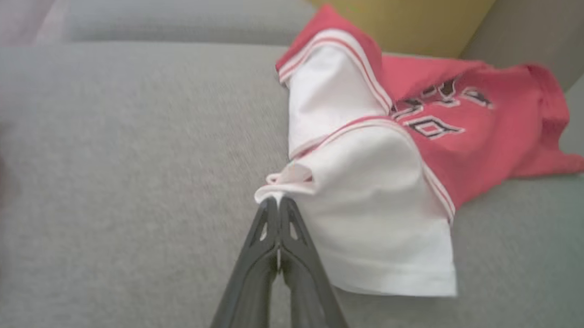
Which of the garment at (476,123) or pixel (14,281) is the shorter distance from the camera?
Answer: pixel (14,281)
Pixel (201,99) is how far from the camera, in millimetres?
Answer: Around 226 mm.
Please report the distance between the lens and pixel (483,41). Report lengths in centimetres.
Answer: Roughly 69.5 cm.
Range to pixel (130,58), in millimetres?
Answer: Around 258 mm.
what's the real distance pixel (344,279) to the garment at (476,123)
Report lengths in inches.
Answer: Straight line: 7.8 in.
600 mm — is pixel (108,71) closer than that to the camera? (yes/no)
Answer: yes
